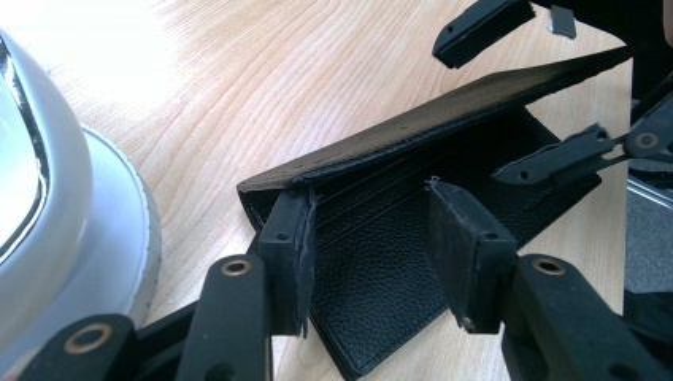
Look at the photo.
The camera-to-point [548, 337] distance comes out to 5cm.
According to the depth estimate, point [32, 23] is 22cm from the camera.
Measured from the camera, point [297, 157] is 20cm away.
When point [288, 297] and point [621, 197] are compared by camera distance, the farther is point [621, 197].
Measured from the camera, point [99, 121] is 19cm away.
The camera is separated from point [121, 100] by 20cm.
